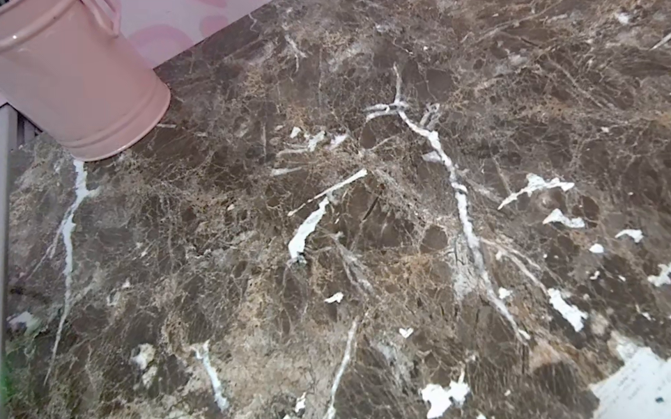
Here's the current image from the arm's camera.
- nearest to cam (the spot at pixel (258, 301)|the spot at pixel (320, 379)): the spot at pixel (320, 379)
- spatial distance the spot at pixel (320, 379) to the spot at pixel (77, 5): 0.30 m
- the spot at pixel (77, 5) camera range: 0.38 m
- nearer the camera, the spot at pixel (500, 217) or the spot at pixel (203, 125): the spot at pixel (500, 217)
